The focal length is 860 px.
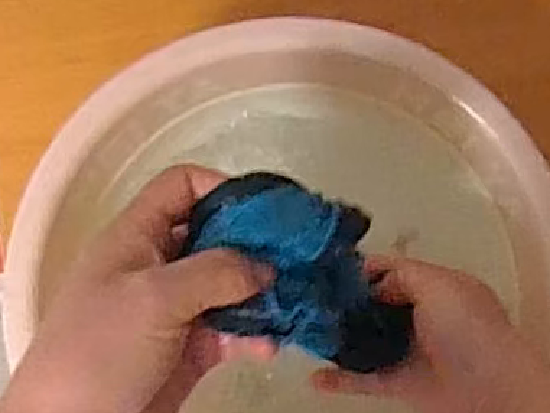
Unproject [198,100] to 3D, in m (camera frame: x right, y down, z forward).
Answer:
(-0.044, -0.063, 0.534)

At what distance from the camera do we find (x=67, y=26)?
0.630 meters

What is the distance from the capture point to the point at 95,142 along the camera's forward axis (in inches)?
19.65

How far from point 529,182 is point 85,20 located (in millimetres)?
333

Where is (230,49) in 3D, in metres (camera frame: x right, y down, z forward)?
(-0.024, -0.089, 0.507)

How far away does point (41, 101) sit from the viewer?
2.061ft

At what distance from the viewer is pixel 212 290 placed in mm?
338

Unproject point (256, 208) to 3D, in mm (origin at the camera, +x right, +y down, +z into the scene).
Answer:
(-7, 1, 359)

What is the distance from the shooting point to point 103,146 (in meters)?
0.506

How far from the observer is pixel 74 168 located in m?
0.494

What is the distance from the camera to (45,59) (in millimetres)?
627

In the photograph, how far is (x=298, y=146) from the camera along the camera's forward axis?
0.567 metres

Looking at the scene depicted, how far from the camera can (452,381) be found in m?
0.453

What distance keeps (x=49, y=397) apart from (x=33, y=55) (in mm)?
364
